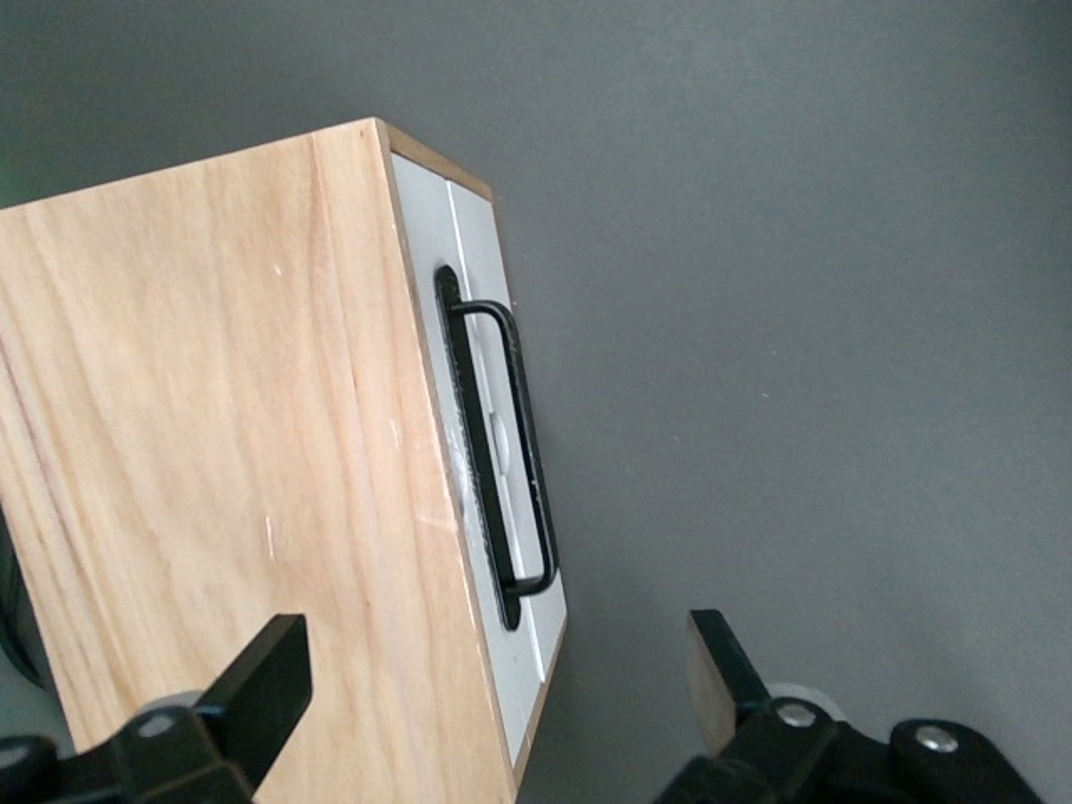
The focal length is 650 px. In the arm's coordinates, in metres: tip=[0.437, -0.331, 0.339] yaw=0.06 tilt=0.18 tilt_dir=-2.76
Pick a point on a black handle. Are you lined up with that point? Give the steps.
Black handle: at (511, 587)
Where the gripper would land: (606, 422)
Error right in the picture ~ -0.041 m
Error up in the picture ~ -0.067 m
Picture right, in the arm's axes = (cos(yaw), sin(yaw)) = (cos(0.06), sin(0.06)) = (0.998, 0.060)
Picture up, in the arm's axes = (-sin(yaw), cos(yaw)) = (-0.060, 0.998)
Move = error right * picture right + error up * picture up = -0.041 * (0.998, 0.060) + (-0.067) * (-0.060, 0.998) = (-0.037, -0.069) m
New position = tip + move = (0.437, -0.331) + (-0.037, -0.069) = (0.400, -0.400) m
Length of the move = sqrt((-0.037)**2 + (-0.069)**2) = 0.078 m
Lined up (within 0.02 m)? 0.078 >= 0.02, so no
